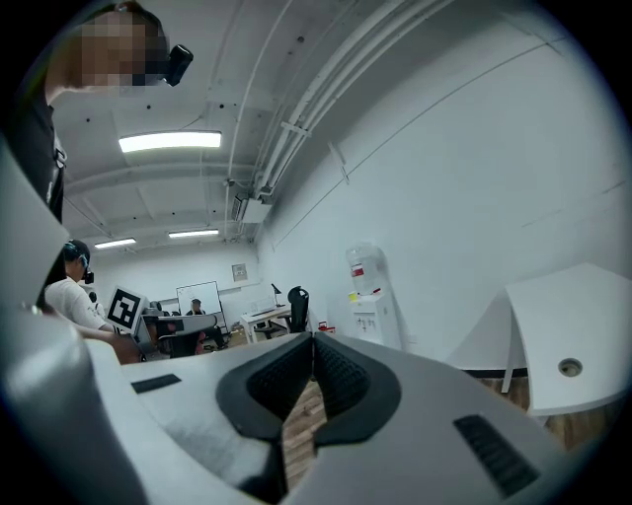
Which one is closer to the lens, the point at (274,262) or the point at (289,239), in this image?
The point at (289,239) is nearer.
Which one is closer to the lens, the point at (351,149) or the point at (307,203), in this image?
The point at (351,149) is nearer.
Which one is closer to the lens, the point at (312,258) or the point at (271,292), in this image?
The point at (312,258) is nearer.
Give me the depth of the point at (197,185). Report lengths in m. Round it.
2.3 meters from the camera.
